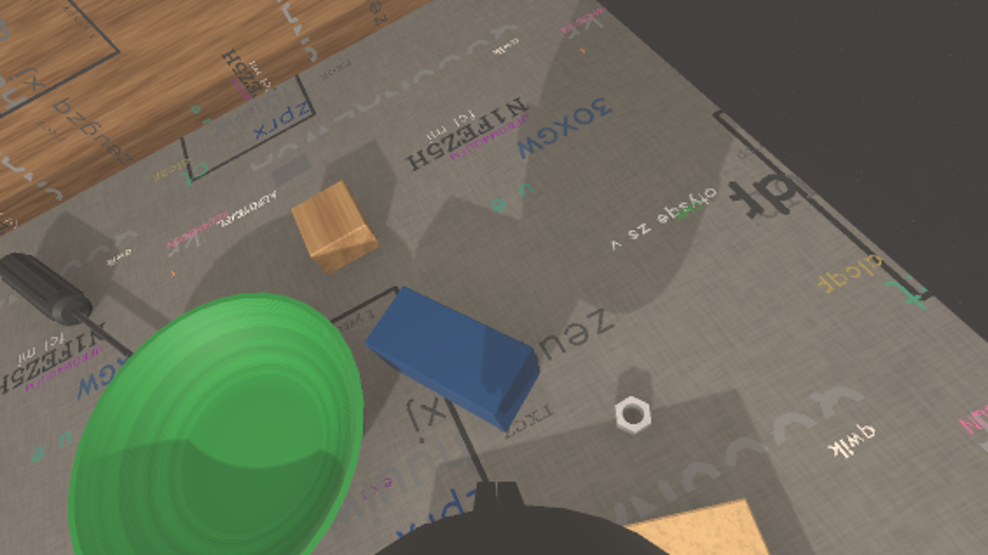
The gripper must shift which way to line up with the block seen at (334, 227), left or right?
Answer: left
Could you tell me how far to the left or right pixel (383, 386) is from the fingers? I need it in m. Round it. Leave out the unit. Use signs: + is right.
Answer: -0.05
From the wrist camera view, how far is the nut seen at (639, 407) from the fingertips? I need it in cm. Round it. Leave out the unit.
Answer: 7
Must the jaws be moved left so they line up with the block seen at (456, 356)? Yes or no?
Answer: yes
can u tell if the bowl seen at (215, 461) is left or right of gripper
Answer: left
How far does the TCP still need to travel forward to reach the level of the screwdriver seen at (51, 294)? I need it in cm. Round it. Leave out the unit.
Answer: 13
